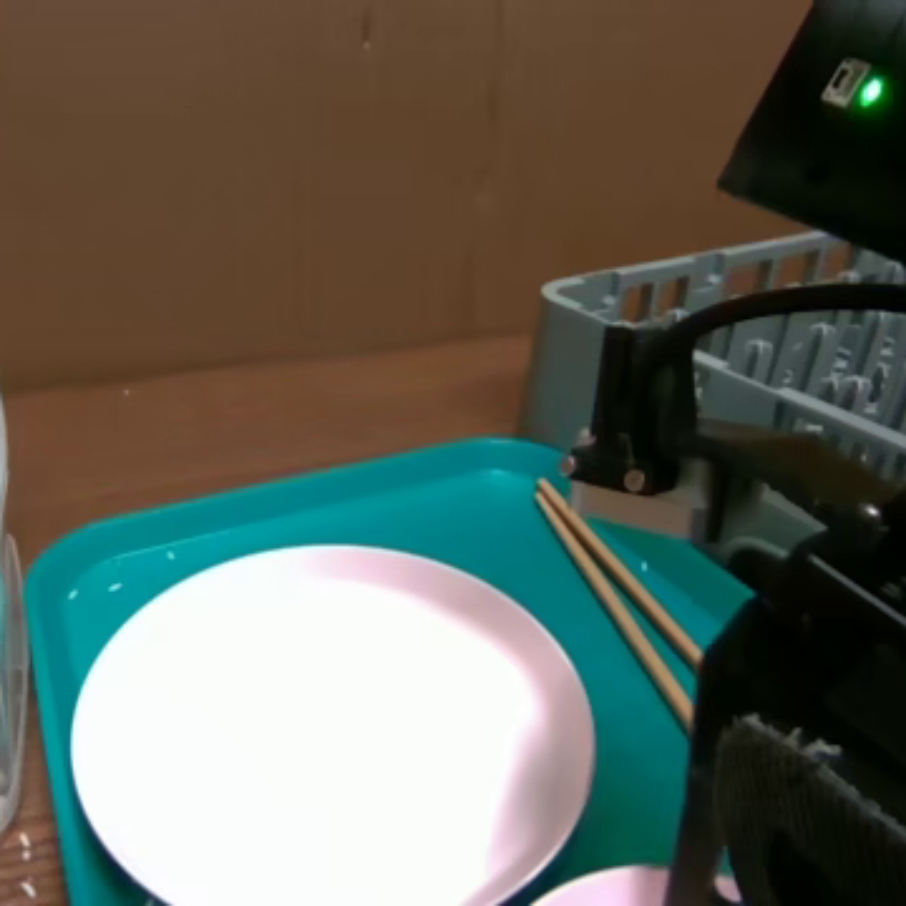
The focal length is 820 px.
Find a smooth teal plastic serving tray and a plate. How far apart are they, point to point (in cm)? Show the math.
Smooth teal plastic serving tray: at (434, 502), depth ≈ 45.4 cm
Plate: at (333, 718), depth ≈ 31.2 cm
Offset in the image plane ≈ 9.3 cm
Depth offset = 45.4 - 31.2 = 14.2 cm
Distance = sqrt(offset in the image plane^2 + depth offset^2) = sqrt(9.3^2 + 14.2^2) = 17.0 cm
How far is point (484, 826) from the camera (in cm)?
27.0
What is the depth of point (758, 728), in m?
0.089
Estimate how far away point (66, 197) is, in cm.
53.4
